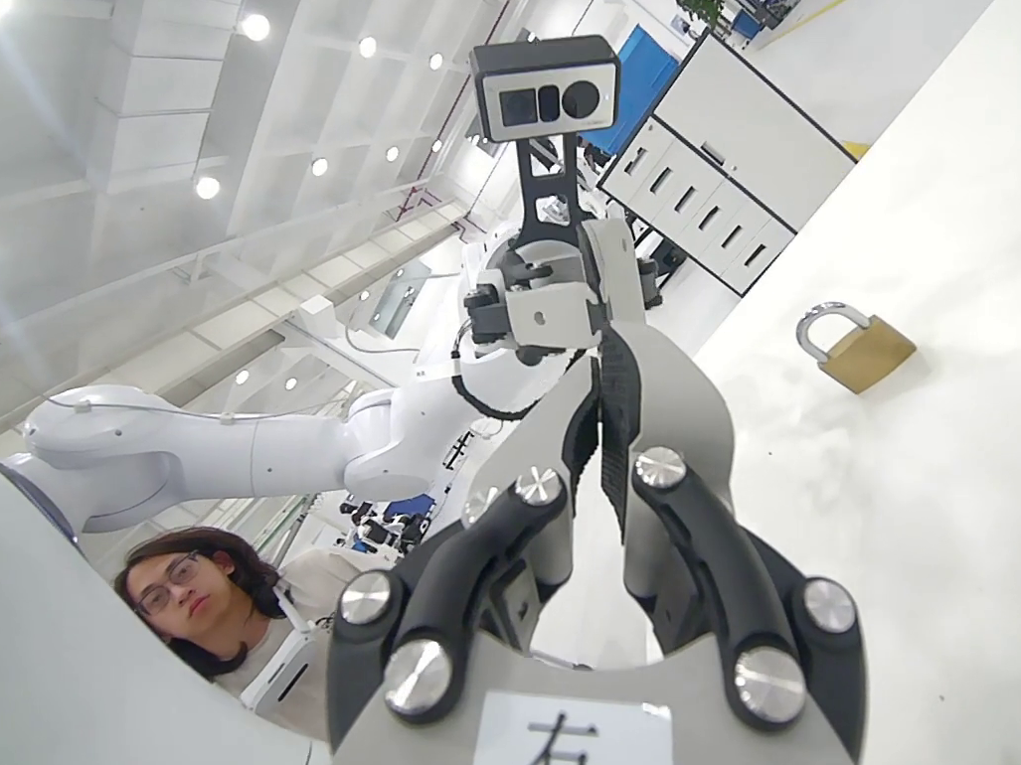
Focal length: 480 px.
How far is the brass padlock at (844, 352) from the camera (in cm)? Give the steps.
True size ≈ 4.2 cm
Opposite edges: (828, 374), (872, 316)
Size in the image = sqrt((872 - 828)^2 + (374 - 316)^2) = 73 px
Distance = focal length * true size / size in the image = 480 * 4.2 / 73 = 27.6 cm
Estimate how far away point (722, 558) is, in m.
0.071
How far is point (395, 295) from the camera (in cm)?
569.5
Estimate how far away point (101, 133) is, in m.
2.643
